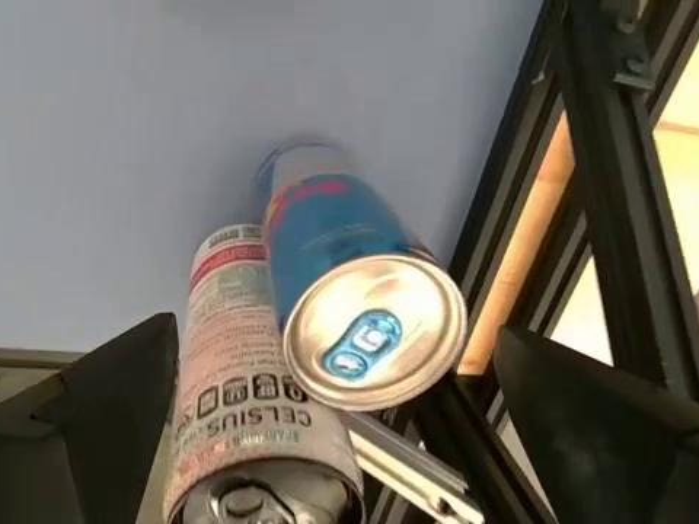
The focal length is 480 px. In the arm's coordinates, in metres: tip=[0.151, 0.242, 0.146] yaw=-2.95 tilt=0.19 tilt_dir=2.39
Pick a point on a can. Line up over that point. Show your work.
Can: at (370, 304)
Where the gripper would land: (333, 302)
Error right in the image ≈ 0.010 m
Error up in the image ≈ -0.002 m
Image right, in the arm's axes = (cos(yaw), sin(yaw)) = (cos(-2.95), sin(-2.95)) = (-0.982, -0.190)
Image up, in the arm's axes = (-sin(yaw), cos(yaw)) = (0.190, -0.982)
Move = error right × image right + error up × image up = 0.010 × (-0.982, -0.190) + (-0.002) × (0.190, -0.982) = (-0.010, 0.000) m
Target = tip + move = (0.151, 0.242) + (-0.010, 0.000) = (0.141, 0.242) m
Distance to move = √((-0.010)² + 0.000²) = 0.010 m
Lined up before moving (within 0.02 m)? 0.010 < 0.02, so yes
